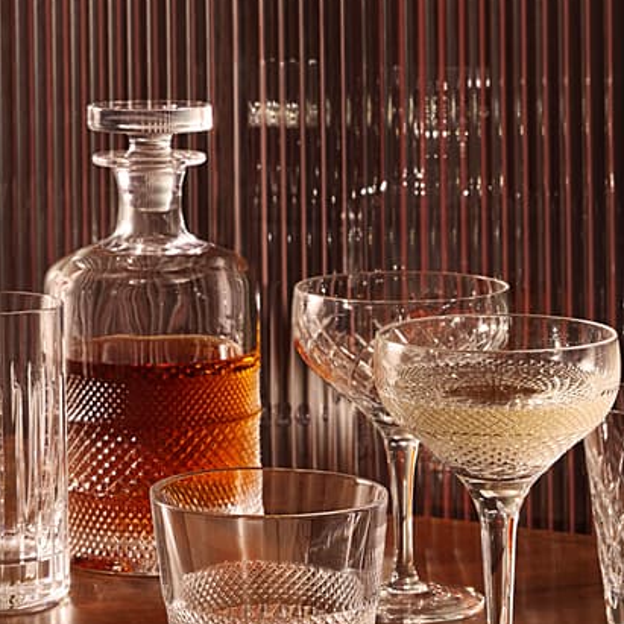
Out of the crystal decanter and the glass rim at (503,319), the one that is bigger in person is the crystal decanter.
